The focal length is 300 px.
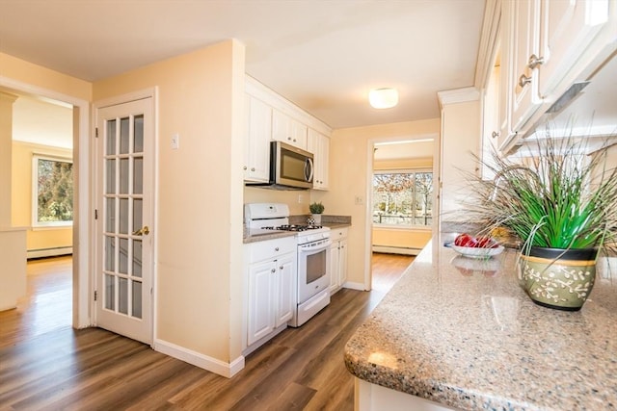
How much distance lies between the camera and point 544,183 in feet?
2.59

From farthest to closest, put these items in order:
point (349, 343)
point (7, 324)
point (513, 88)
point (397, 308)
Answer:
point (7, 324)
point (513, 88)
point (397, 308)
point (349, 343)

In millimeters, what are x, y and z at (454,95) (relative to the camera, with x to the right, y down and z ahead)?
(1356, -1020, 2756)

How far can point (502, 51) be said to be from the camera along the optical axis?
4.63ft

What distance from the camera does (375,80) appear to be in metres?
2.59

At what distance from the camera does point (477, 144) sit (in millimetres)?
2629

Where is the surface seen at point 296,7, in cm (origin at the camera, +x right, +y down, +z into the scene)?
(-7, -109, 163)

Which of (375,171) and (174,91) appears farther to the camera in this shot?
(375,171)

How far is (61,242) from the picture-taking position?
6.14m

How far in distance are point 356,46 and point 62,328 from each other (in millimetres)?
3416

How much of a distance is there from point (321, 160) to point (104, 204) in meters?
2.51

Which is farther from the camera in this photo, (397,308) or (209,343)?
(209,343)

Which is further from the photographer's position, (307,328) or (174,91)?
(307,328)

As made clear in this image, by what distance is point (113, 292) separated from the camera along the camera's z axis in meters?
2.63

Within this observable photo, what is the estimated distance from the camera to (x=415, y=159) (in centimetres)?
662

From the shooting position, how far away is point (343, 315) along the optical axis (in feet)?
10.3

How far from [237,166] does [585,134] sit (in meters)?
1.76

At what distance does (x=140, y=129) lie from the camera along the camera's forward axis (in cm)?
245

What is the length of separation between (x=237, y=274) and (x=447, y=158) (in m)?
2.15

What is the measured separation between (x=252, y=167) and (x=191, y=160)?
0.63 meters

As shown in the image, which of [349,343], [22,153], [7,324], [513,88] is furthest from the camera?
[22,153]

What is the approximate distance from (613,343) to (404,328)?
1.28 feet

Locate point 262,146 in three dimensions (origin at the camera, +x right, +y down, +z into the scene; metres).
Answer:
(-0.44, -0.56, 2.82)
